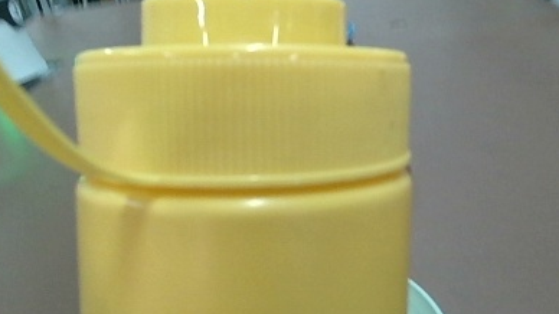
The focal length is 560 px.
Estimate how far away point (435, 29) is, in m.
0.927
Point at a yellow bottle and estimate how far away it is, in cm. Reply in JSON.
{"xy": [247, 277], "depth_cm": 7.9}
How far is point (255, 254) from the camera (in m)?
0.078
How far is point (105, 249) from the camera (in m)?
0.085
